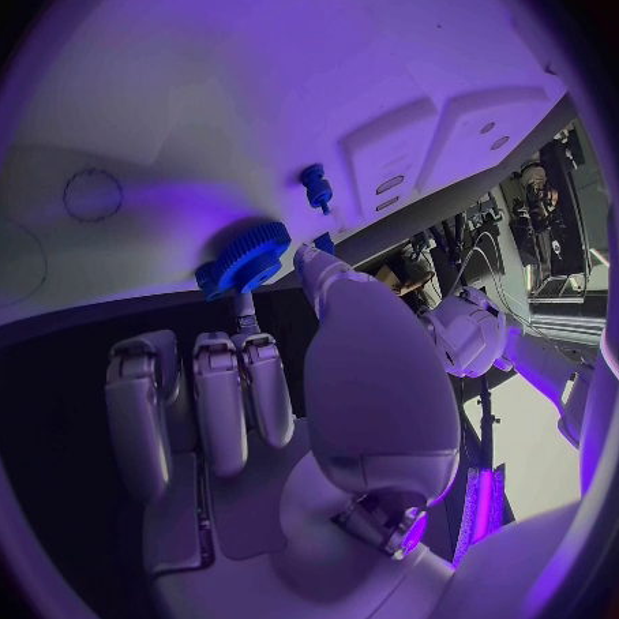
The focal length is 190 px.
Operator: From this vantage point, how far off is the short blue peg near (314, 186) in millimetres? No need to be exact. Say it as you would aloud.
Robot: ninety millimetres
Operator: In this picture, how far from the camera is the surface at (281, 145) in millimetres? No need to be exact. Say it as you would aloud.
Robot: sixty-six millimetres
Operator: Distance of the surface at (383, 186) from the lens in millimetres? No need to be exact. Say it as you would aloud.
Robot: one hundred twenty-one millimetres
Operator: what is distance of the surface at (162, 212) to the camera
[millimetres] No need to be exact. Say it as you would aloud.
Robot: sixty-two millimetres
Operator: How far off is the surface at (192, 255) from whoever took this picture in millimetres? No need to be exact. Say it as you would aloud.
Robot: one hundred eight millimetres
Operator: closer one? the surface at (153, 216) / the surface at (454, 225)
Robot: the surface at (153, 216)
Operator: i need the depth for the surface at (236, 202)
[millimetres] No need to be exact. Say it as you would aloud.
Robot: eighty-seven millimetres
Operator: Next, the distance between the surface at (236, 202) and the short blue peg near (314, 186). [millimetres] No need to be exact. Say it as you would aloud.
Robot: forty-two millimetres
